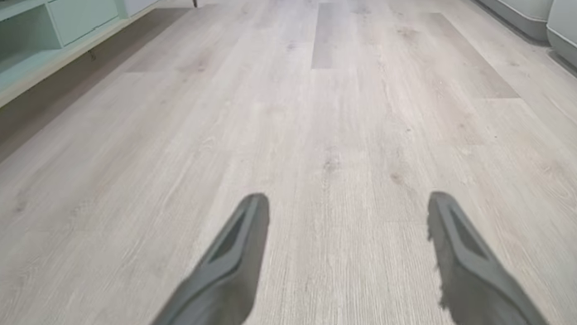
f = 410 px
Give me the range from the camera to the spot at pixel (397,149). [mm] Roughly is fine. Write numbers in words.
One thousand fifty-one millimetres.
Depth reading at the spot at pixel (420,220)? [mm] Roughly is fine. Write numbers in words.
Eight hundred fourteen millimetres.
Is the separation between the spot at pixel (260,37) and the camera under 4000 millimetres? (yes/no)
Yes.
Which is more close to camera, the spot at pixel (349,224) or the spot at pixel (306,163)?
The spot at pixel (349,224).
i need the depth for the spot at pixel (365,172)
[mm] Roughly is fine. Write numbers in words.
Nine hundred seventy-three millimetres.
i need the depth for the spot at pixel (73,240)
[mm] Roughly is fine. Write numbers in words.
Eight hundred eighty-seven millimetres.
